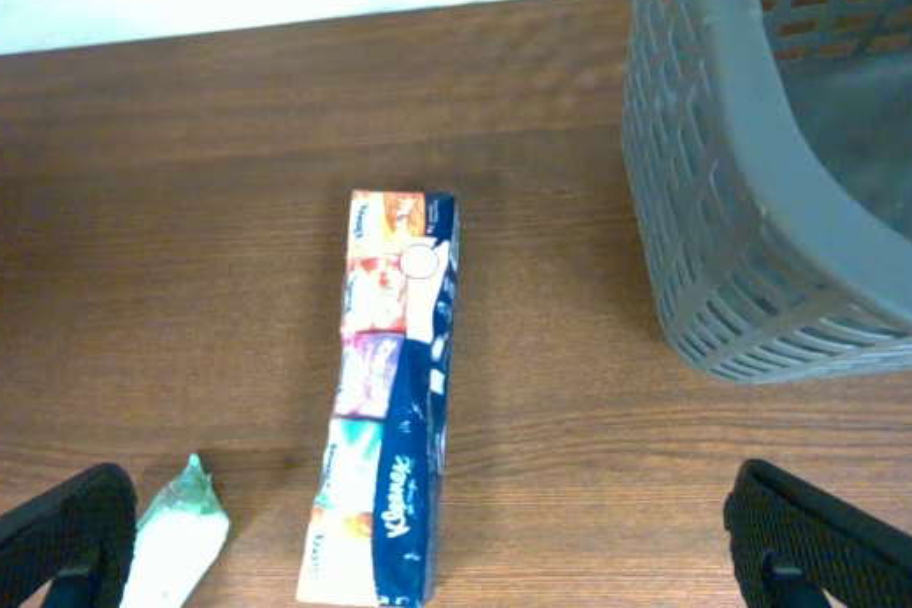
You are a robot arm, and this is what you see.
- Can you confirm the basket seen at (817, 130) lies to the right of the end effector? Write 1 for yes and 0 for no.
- 1
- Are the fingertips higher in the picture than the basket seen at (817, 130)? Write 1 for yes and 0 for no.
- 0.
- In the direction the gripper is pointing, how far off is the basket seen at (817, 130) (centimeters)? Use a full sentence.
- The approach depth from the fingertips to the basket seen at (817, 130) is about 35.6 cm.
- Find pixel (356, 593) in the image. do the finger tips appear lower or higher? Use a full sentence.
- The finger tips are higher in the image.
